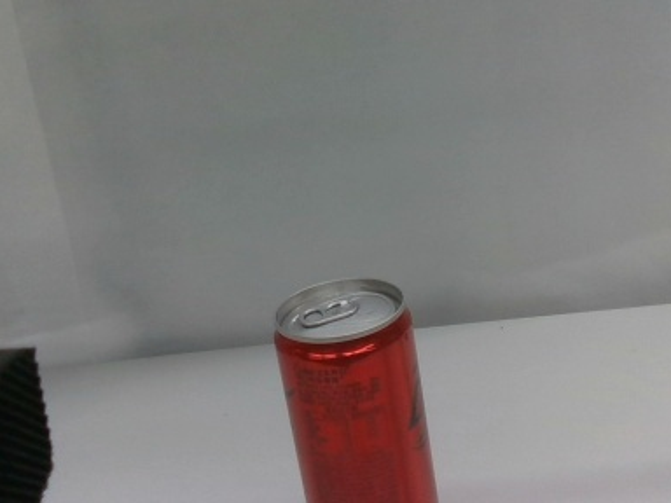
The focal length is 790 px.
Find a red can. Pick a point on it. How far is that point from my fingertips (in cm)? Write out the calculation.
Where the fingertips would meet: pixel (382, 405), depth ≈ 11.9 cm
Red can: pixel (355, 388), depth ≈ 29.0 cm
Ahead = object depth - fingertip depth = 29.0 - 11.9 = 17.1 cm
Right of the fingertips ≈ 0.1 cm
Down from the fingertips ≈ 4.0 cm
Distance = √(ahead² + right² + down²) = √(17.1² + 0.1² + 4.0²) = 17.6 cm
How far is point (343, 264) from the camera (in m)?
0.61
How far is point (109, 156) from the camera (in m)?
0.59
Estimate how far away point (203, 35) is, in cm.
55.9
